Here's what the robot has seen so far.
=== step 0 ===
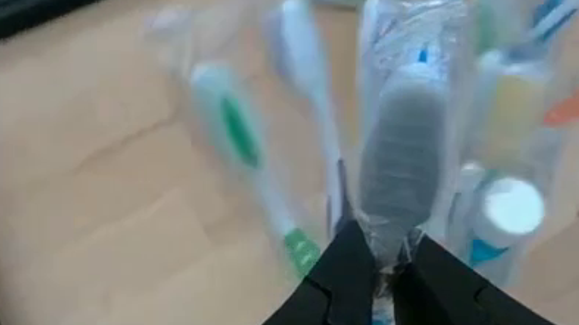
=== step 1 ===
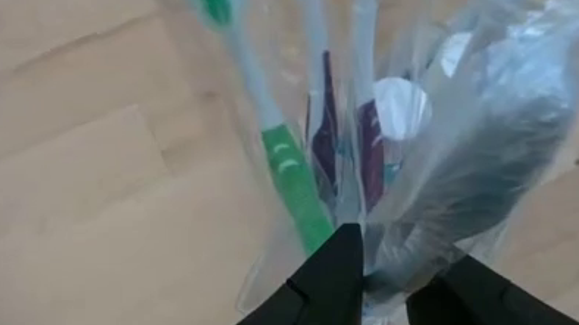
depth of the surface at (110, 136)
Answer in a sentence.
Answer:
It's roughly 24.6 cm from the lens.
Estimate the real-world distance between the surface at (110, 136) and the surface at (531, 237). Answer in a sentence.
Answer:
It comes to 21.6 cm.
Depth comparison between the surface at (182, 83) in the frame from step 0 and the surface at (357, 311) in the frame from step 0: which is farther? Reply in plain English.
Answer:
The surface at (182, 83) in the frame from step 0, I'd say.
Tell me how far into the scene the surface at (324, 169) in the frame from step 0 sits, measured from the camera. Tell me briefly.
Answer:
Estimated at 28.8 cm.
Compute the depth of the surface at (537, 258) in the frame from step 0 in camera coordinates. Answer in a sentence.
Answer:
The depth is 25.5 cm.
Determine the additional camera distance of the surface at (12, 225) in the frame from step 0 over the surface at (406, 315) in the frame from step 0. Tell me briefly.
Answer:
20.4 cm more distance.
